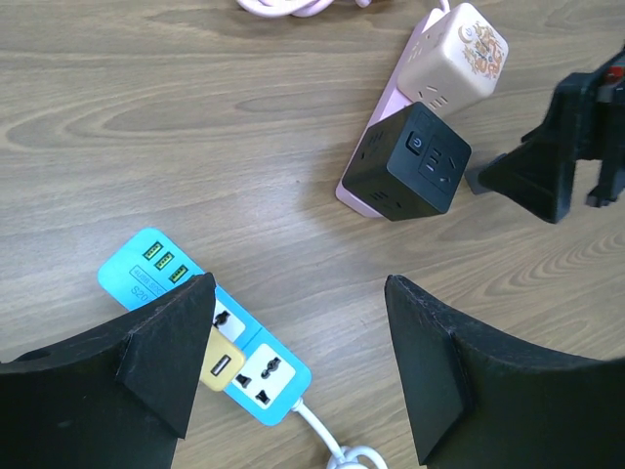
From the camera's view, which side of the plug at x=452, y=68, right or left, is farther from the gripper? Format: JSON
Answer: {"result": "right"}
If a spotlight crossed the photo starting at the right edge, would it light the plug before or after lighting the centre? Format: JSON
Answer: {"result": "before"}
